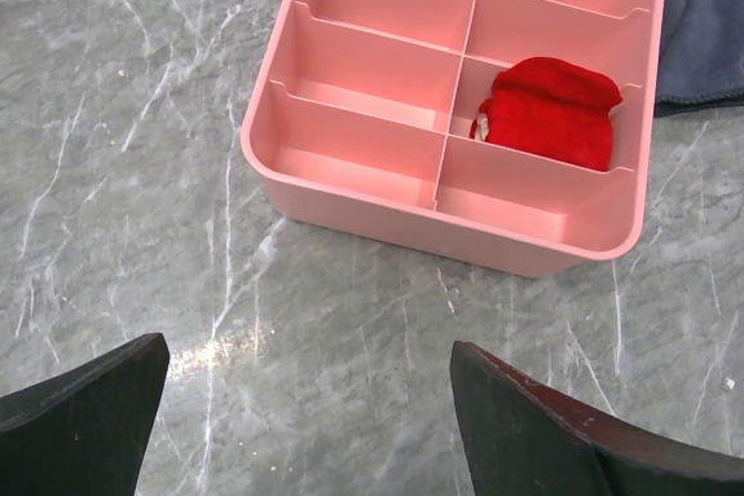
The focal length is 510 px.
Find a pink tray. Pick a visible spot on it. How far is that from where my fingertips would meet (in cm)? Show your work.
Where the fingertips would meet: at (308, 349), depth ≈ 14.9 cm
Pink tray: at (379, 66), depth ≈ 35.4 cm
Forward = object depth - fingertip depth = 35.4 - 14.9 = 20.5 cm
Right of the fingertips ≈ 4.2 cm
Down from the fingertips ≈ -17.4 cm
Straight-line distance = √(forward² + right² + down²) = √(20.5² + 4.2² + (-17.4)²) = 27.2 cm
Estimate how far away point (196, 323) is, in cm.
34.6
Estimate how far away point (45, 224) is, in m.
0.356
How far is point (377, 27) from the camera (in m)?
0.396
